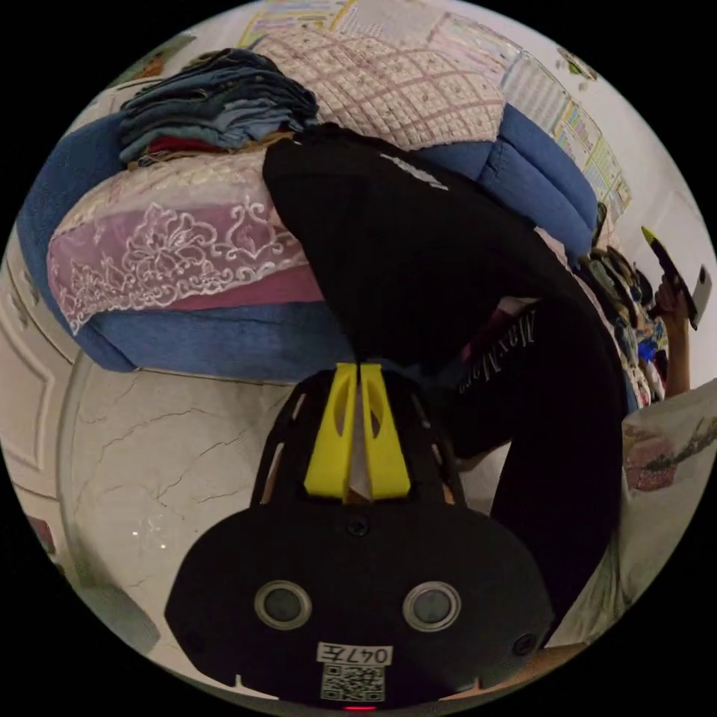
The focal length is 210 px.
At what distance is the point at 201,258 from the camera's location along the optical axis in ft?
0.84

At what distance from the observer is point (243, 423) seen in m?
0.89

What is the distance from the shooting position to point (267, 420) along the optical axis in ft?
3.06

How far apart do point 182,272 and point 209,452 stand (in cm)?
83.8

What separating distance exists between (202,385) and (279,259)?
3.091 ft

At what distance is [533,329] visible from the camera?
0.35m

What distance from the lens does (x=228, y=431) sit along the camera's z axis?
2.759 ft

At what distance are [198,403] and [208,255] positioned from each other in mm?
885

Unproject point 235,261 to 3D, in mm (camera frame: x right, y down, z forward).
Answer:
(-200, -164, 274)

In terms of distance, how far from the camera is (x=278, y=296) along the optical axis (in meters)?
0.41

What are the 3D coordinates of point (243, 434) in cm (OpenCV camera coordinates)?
(-55.2, 31.9, 86.4)

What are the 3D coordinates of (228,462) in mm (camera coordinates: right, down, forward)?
(-602, 435, 774)

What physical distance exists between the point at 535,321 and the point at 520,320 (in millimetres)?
48

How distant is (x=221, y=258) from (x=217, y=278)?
1.41 inches

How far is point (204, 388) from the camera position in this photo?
2.899 ft

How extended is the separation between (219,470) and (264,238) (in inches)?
37.22

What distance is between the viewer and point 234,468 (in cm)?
77.2

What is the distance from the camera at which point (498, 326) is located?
0.46 metres
